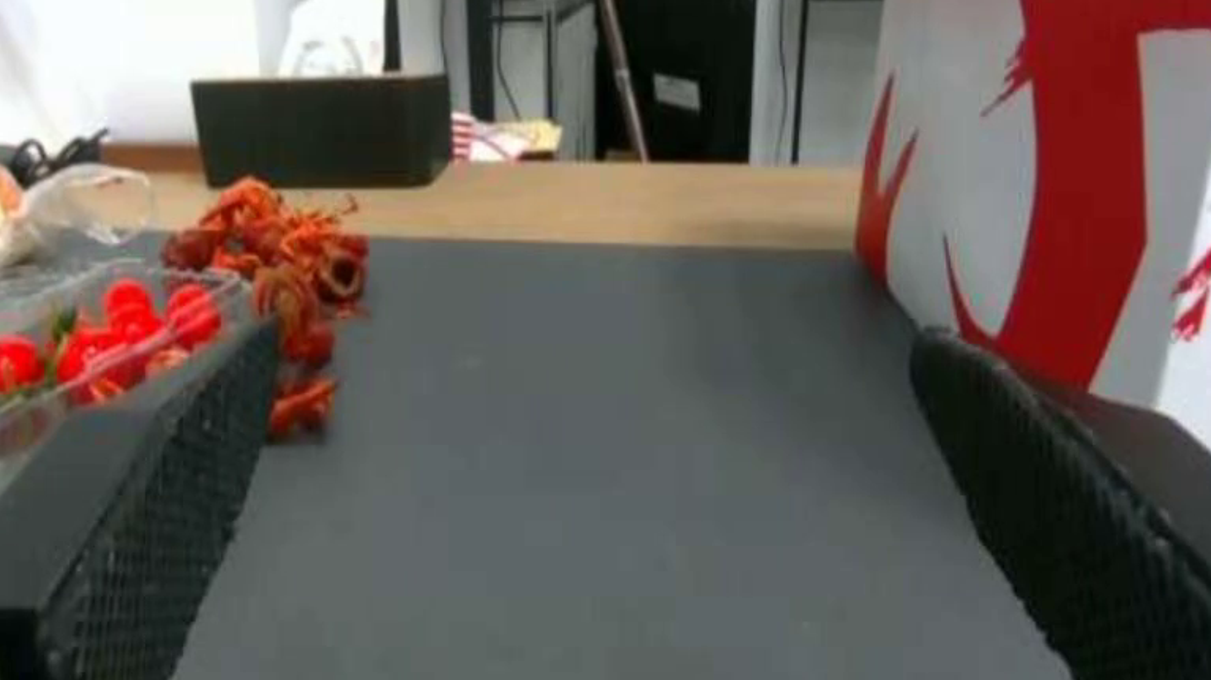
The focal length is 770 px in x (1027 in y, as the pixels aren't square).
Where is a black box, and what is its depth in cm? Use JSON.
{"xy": [280, 130], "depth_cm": 73.7}
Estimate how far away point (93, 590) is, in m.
0.074
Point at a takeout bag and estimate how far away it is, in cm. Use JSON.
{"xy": [1074, 177], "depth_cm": 26.6}
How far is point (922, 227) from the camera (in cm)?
38.1
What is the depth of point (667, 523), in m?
0.299
